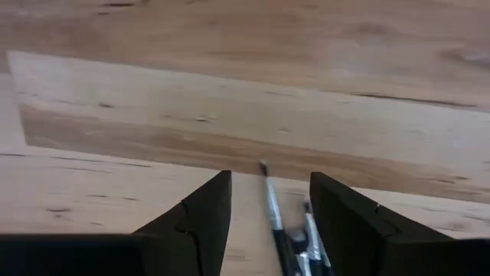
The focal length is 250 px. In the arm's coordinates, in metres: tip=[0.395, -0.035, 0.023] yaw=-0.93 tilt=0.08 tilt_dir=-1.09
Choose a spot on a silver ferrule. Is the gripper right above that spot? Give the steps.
Silver ferrule: at (272, 206)
Spot straight below the gripper: (264, 167)
Error right in the picture ≈ 0.005 m
Error up in the picture ≈ -0.022 m
Picture right, in the arm's axes = (cos(yaw), sin(yaw)) = (cos(-0.93), sin(-0.93)) = (0.598, -0.802)
Picture up, in the arm's axes = (-sin(yaw), cos(yaw)) = (0.802, 0.598)
Move = error right × picture right + error up × picture up = 0.005 × (0.598, -0.802) + (-0.022) × (0.802, 0.598) = (-0.015, -0.017) m
New position = tip + move = (0.395, -0.035) + (-0.015, -0.017) = (0.380, -0.052) m
Distance to move = √((-0.015)² + (-0.017)²) = 0.023 m
Lined up (within 0.02 m)? 0.023 ≥ 0.02, so no
